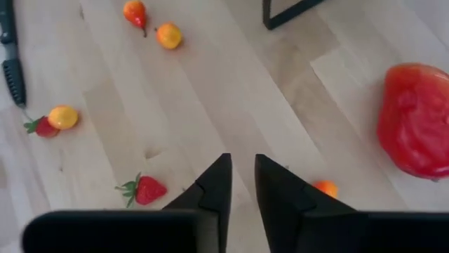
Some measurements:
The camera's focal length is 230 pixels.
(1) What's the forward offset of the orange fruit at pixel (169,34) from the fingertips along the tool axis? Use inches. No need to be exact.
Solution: 8in.
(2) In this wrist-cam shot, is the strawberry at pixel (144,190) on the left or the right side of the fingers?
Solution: Left.
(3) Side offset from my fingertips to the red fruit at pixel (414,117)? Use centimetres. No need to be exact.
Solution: Right: 17cm.
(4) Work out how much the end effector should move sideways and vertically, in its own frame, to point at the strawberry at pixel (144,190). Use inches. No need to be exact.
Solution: Left: 4in and down: 4in.
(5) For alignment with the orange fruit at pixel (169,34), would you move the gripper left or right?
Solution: Left.
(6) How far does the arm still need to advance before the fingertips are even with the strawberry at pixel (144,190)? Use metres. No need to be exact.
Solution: 0.11m.
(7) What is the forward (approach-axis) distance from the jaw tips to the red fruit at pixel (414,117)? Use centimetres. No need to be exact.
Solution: 10cm.
